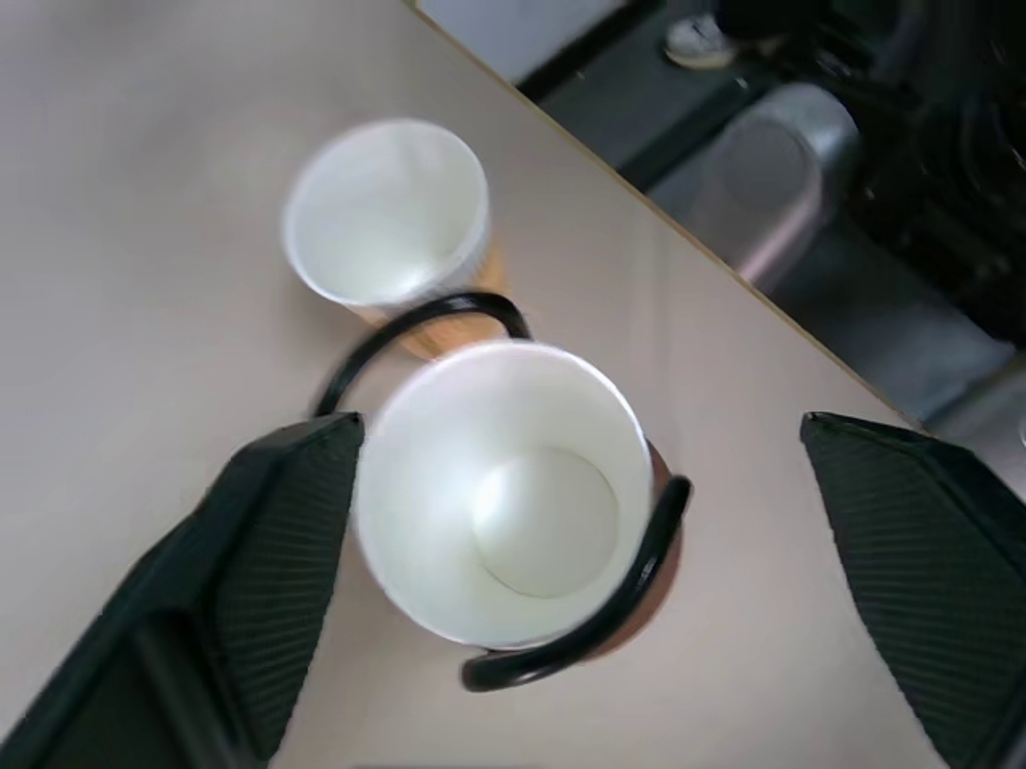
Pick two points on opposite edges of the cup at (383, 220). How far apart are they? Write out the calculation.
Actual span ≈ 7.4 cm
Edges: (286, 248), (488, 191)
Apparent span = √((488 - 286)² + (248 - 191)²) = 210 px
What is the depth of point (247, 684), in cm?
6.5
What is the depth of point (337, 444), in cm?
9.3
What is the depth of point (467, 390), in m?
0.181
